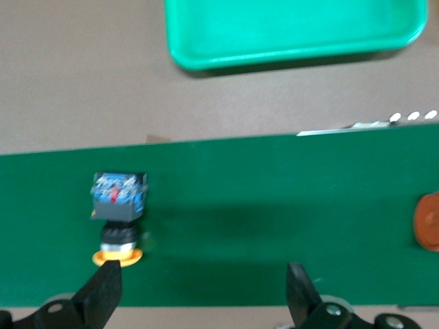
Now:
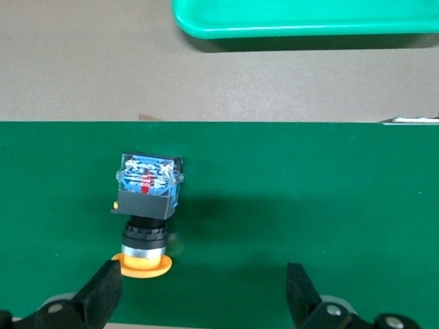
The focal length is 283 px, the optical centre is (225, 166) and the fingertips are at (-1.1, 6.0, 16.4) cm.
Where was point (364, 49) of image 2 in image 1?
[332, 66]
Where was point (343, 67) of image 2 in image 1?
[315, 82]
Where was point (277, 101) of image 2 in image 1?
[261, 115]
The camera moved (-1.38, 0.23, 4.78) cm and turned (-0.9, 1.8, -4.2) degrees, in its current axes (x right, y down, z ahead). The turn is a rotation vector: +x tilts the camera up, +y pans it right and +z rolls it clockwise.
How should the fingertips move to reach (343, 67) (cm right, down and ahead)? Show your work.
Same point in image 1: (315, 82)
Lens distortion: small
Corrected for the turn = (315, 82) rotated by (0.9, -1.8, 4.2) degrees = (312, 84)
Parallax in x = 312 - 343 = -31 px
Pixels from centre = 312 - 225 = 87 px
Depth = (focal length × move right - pixels from centre × move ahead) / parallax = (283 × (-1.38) - 87 × 4.78) / (-31) = (-390.54 - 415.86) / (-31) = -806.4 / (-31) = 26.0 cm
Right of the camera ≈ 11.0 cm
Down from the camera ≈ -9.2 cm
Offset = (right, down, depth) - fingertips = (11.0, -9.2, 26.0) - (-1.1, 6.0, 16.4) = (12.1, -15.2, 9.6) cm
Would closing now pinch that exact spot? no
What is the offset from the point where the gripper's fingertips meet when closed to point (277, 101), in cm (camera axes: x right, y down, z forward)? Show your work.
Same point in image 1: (261, 115)
Lens distortion: small
Corrected for the turn = (261, 115) rotated by (0.9, -1.8, 4.2) degrees = (256, 113)
Parallax in x = 256 - 277 = -21 px
Pixels from centre = 256 - 225 = 31 px
Depth = (focal length × move right - pixels from centre × move ahead) / parallax = (283 × (-1.38) - 31 × 4.78) / (-21) = (-390.54 - 148.18) / (-21) = -538.72 / (-21) = 25.7 cm
Right of the camera = (x - centre x) × depth / focal length = (277 - 225) × 25.7 / 283 = 4.7 cm
Down from the camera = (y - centre y) × depth / focal length = (101 - 166) × 25.7 / 283 = -5.9 cm
Offset = (right, down, depth) - fingertips = (4.7, -5.9, 25.7) - (-1.1, 6.0, 16.4) = (5.8, -11.9, 9.3) cm
Would closing now pinch that exact spot? no
